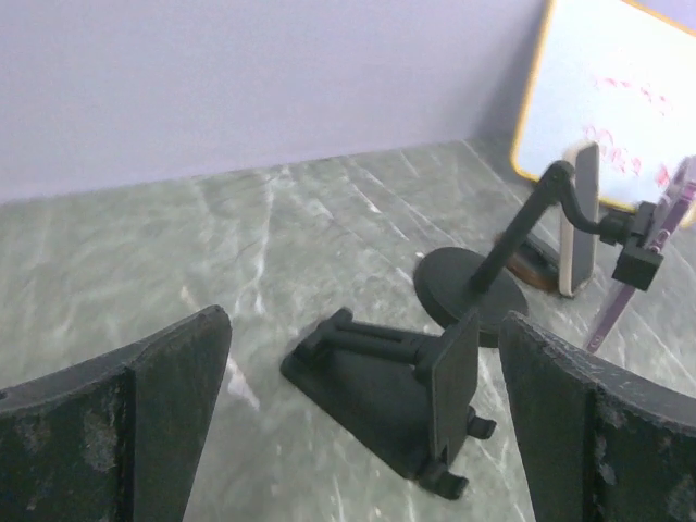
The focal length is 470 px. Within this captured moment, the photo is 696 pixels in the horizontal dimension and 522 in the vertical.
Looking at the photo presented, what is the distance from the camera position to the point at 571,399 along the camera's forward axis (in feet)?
0.292

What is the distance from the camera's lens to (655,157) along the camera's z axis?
2.206 feet

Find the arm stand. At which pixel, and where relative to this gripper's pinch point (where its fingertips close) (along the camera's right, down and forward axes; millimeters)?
[472, 288], offset (109, 7, 270)

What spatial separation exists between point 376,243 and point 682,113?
0.568 m

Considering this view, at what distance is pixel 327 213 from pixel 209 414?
33.4 centimetres

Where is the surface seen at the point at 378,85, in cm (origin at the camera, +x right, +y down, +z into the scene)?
(3.6, -19.6, 52.3)

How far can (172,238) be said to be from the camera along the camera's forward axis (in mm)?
371

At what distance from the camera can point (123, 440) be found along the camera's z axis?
0.301 feet

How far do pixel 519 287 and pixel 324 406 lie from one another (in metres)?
0.243

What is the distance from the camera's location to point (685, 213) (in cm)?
26.1

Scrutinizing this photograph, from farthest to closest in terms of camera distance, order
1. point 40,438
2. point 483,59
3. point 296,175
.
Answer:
point 483,59
point 296,175
point 40,438

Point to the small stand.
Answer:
[400,390]

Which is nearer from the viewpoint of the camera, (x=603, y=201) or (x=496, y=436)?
(x=496, y=436)

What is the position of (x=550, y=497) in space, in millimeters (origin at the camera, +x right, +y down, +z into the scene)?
(45, 52, 99)

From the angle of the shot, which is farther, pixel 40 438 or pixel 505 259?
pixel 505 259

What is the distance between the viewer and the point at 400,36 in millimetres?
495

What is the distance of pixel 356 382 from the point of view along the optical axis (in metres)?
0.319

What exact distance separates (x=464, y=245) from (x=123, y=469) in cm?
44.4

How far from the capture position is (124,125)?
0.373 metres
